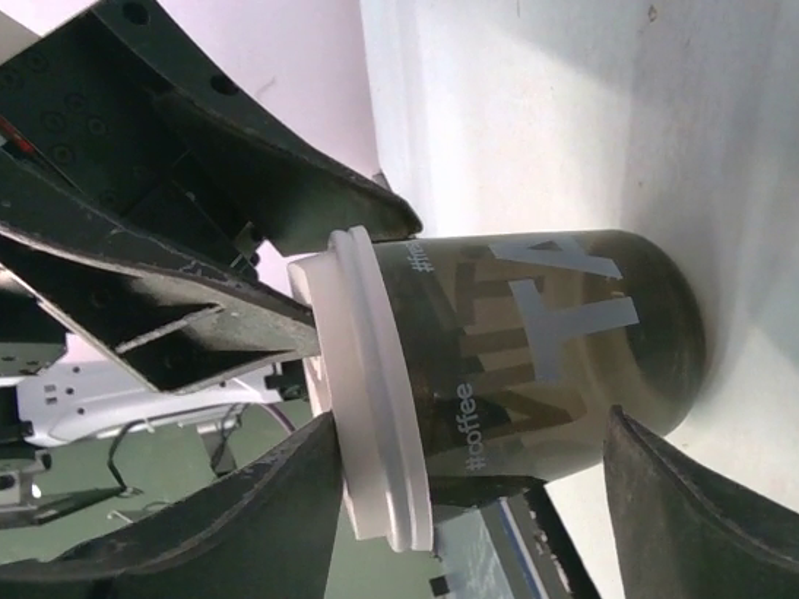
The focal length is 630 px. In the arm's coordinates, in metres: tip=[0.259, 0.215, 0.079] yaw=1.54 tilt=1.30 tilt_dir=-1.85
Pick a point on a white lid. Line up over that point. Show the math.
White lid: at (358, 373)
Where the gripper would land: (535, 410)
Gap right in the image ≈ -0.005 m
Gap up in the image ≈ 0.017 m
Image right, in the arm's axes = (cos(yaw), sin(yaw)) = (cos(1.54), sin(1.54)) = (0.031, 1.000)
Image up, in the arm's axes = (-sin(yaw), cos(yaw)) = (-1.000, 0.031)
Move = gap right × image right + gap up × image up = -0.005 × (0.031, 1.000) + 0.017 × (-1.000, 0.031) = (-0.017, -0.004) m
New position = tip + move = (0.259, 0.215) + (-0.017, -0.004) = (0.242, 0.211) m
Distance to move = √((-0.017)² + (-0.004)²) = 0.017 m
Lined up to begin with (within 0.02 m)? 0.017 < 0.02, so yes
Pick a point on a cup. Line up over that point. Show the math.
Cup: at (495, 335)
Where the gripper would land: (535, 410)
Gap right in the image ≈ -0.010 m
Gap up in the image ≈ 0.017 m
Image right, in the arm's axes = (cos(yaw), sin(yaw)) = (cos(1.54), sin(1.54)) = (0.031, 1.000)
Image up, in the arm's axes = (-sin(yaw), cos(yaw)) = (-1.000, 0.031)
Move = gap right × image right + gap up × image up = -0.010 × (0.031, 1.000) + 0.017 × (-1.000, 0.031) = (-0.017, -0.009) m
New position = tip + move = (0.259, 0.215) + (-0.017, -0.009) = (0.242, 0.206) m
Distance to move = √((-0.017)² + (-0.009)²) = 0.019 m
Lined up to begin with (within 0.02 m)? 0.019 < 0.02, so yes
